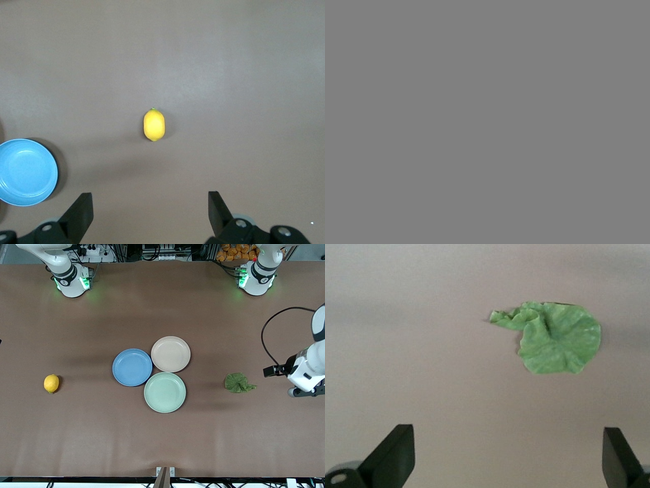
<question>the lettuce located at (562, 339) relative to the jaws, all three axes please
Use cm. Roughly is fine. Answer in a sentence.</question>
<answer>Seen from the gripper's frame, the fingertips reach the lettuce located at (562, 339) by moving 5 cm right, 1 cm up and 28 cm forward.</answer>
